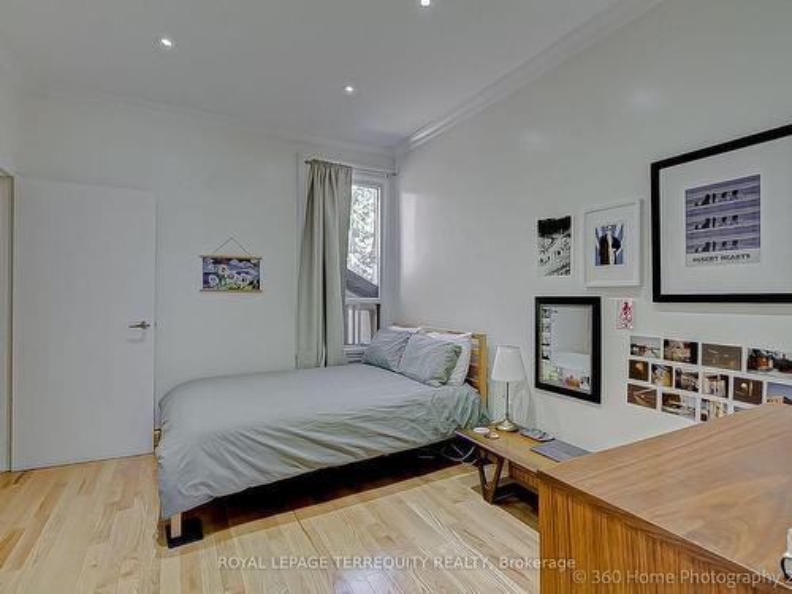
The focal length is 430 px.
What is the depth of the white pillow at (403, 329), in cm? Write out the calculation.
Endpoints: (387, 326), (420, 330)
Physical size ≈ 31.2 cm
Size in the image = √((420 - 387)² + (330 - 326)²) = 33 px
Distance from the camera = focal length · physical size / size in the image = 430 · 31.2 / 33 = 406.5 cm
